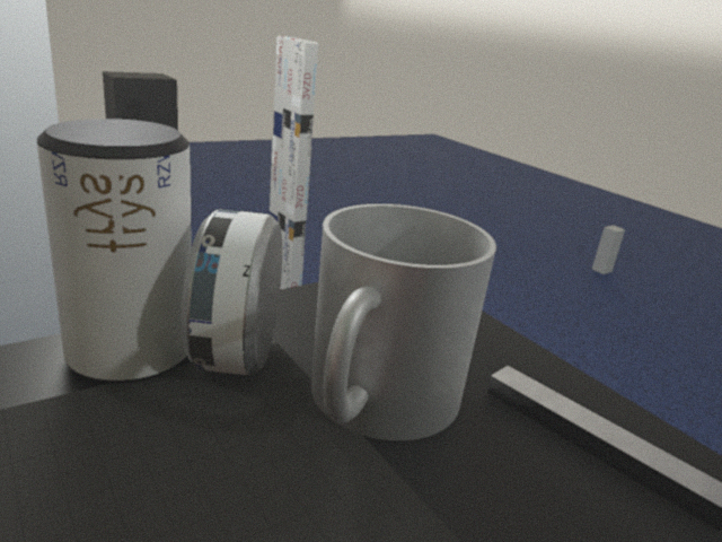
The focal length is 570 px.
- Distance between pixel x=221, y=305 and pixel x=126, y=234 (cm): 5.3 centimetres
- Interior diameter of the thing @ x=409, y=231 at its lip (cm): 7.8 centimetres
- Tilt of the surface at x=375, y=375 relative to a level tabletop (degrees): 90 deg
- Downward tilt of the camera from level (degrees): 24 deg
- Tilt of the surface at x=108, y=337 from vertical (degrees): 0 deg
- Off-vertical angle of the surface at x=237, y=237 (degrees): 65 deg
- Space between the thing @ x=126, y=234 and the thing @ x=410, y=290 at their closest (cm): 6.8 centimetres
